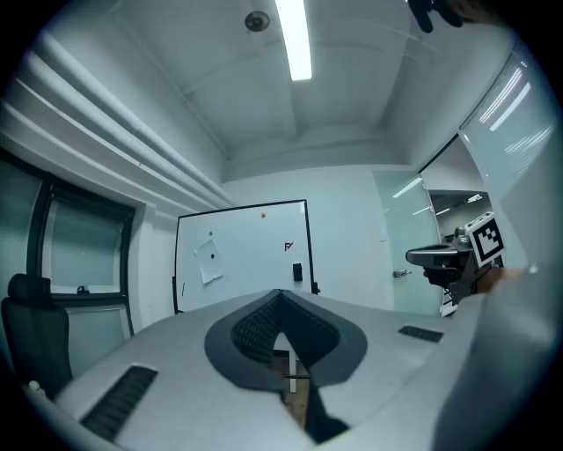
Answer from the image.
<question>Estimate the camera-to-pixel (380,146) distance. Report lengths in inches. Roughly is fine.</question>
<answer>70</answer>
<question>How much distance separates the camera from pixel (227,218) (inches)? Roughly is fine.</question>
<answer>40</answer>
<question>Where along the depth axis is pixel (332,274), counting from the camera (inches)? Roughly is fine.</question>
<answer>57</answer>
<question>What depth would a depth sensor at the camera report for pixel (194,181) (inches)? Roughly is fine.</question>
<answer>47</answer>
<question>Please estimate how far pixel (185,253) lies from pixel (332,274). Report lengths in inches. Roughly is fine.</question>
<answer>61</answer>
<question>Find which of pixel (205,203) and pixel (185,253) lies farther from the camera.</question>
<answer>pixel (205,203)</answer>
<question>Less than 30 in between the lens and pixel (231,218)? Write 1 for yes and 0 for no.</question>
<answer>0</answer>
